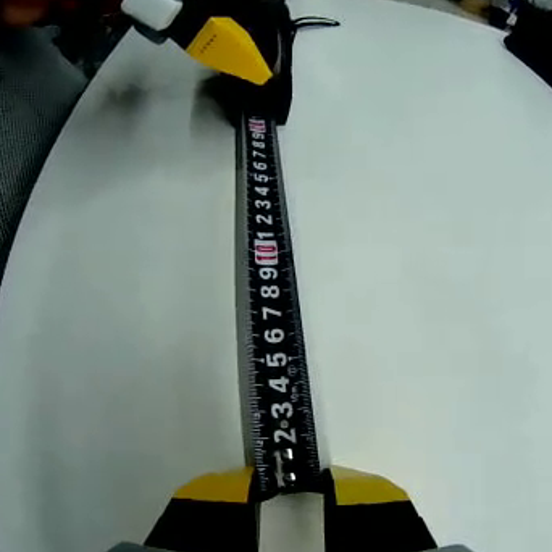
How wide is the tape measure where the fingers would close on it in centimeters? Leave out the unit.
2.4

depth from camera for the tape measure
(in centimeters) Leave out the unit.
12.2

